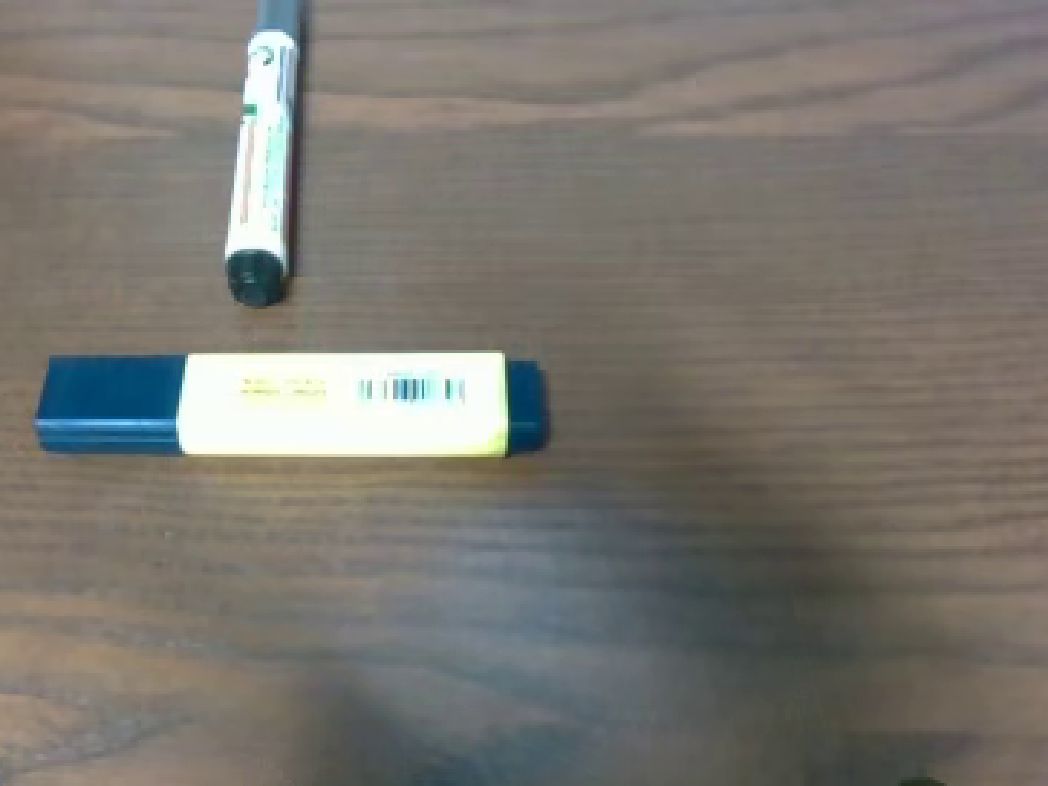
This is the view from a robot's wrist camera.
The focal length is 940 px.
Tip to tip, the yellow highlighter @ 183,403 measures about 116 mm.
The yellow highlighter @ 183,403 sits 215 mm from the camera.
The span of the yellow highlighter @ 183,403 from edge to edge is 24 mm.
